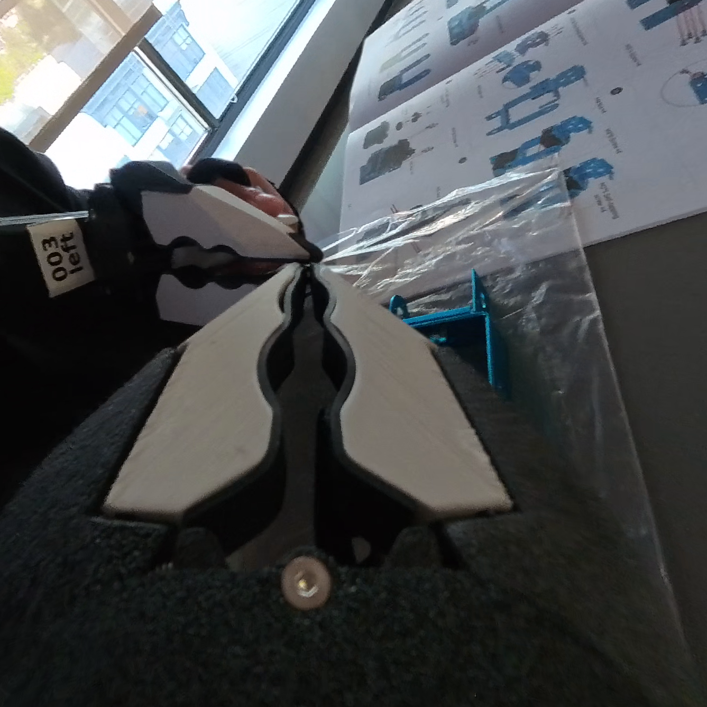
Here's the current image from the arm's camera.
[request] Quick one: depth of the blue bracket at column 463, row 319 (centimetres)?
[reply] 19.4 cm.
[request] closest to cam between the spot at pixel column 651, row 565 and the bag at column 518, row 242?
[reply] The spot at pixel column 651, row 565.
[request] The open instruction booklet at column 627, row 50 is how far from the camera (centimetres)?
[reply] 24.5 cm.
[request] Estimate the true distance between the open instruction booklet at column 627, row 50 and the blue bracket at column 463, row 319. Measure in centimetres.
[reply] 20.0 cm.
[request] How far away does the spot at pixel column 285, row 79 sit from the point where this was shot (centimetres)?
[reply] 185.1 cm.
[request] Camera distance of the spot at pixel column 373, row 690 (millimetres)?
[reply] 47 mm.
